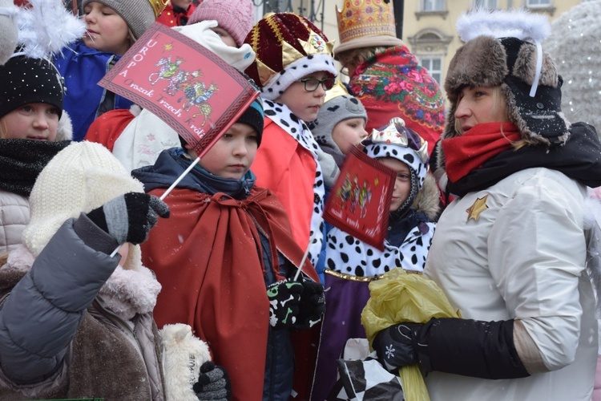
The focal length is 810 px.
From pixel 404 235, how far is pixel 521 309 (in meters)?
1.75

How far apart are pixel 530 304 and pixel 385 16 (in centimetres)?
372

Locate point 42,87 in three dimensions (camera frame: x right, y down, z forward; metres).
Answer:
(-1.13, -0.50, 3.54)

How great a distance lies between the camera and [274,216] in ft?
12.1

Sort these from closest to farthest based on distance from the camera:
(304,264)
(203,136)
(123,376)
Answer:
1. (123,376)
2. (203,136)
3. (304,264)

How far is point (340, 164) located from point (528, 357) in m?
2.20

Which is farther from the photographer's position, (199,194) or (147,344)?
(199,194)

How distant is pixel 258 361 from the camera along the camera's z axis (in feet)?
10.9

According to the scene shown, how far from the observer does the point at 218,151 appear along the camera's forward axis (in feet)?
11.5

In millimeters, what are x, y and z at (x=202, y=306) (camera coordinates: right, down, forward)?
(-401, 434, 3312)

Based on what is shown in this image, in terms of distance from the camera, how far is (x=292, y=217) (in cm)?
409

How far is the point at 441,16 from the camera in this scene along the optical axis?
2689cm

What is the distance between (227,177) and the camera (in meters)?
3.57

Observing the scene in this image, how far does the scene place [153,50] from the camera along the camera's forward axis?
3217mm

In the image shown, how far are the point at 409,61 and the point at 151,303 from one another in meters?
3.73

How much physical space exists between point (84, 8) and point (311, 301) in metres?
2.52

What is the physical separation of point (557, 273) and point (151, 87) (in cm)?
167

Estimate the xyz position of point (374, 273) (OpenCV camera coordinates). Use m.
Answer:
(0.40, 0.39, 4.41)

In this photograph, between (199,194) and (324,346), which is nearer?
(199,194)

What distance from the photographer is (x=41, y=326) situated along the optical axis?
233 cm

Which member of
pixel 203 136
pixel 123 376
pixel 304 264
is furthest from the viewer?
pixel 304 264

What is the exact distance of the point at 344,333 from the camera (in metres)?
4.31

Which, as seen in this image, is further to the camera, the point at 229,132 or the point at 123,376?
the point at 229,132
